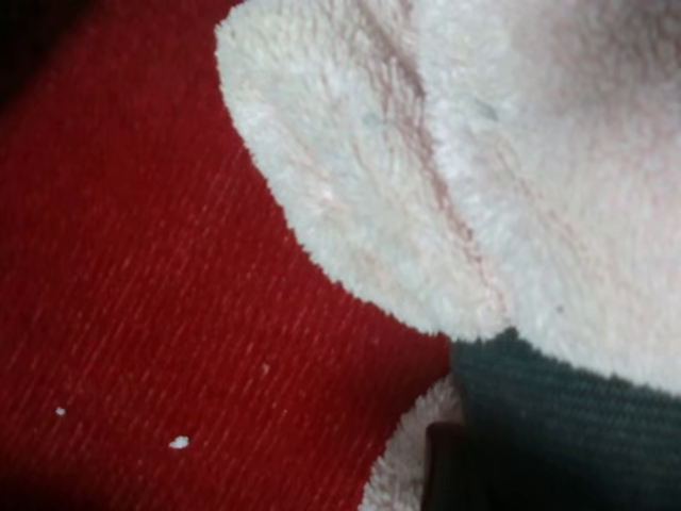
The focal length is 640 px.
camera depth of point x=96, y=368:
0.140m.
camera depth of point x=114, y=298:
0.139m.
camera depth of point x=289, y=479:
0.141m.
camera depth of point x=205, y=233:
0.137m.
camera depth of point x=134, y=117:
0.136m.
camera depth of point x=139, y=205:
0.137m.
